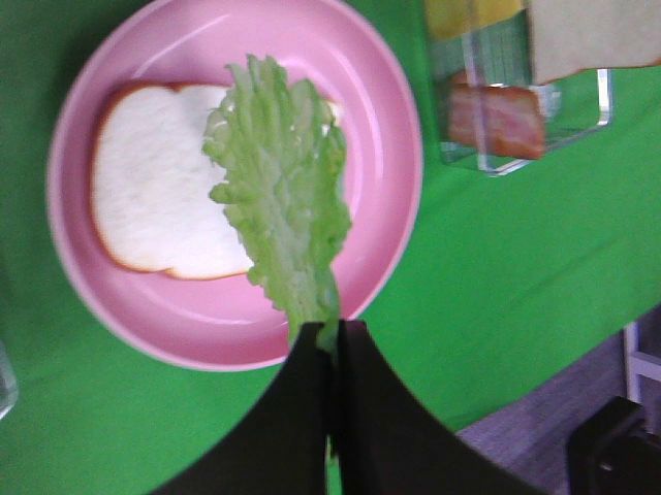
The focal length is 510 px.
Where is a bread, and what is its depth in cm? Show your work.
Pixel: (155, 195)
Edges: (150, 85), (177, 277)
Size in the image = √((177 - 150)² + (277 - 85)²) = 194 px
Physical size ≈ 9.6 cm
Distance = focal length × physical size / size in the image = 510 × 9.6 / 194 = 25.2 cm
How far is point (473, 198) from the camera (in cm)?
40.0
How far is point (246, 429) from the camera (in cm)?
7.5
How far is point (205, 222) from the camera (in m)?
0.267
